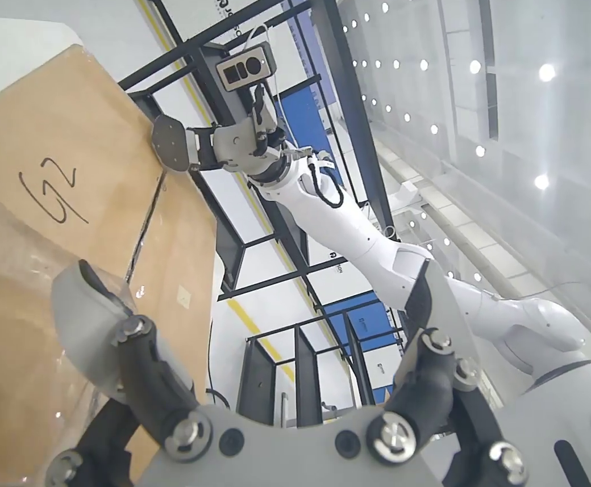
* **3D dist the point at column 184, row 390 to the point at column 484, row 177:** 598cm
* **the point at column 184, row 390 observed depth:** 7cm
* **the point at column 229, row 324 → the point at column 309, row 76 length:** 242cm
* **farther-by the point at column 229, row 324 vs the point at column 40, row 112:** 169cm
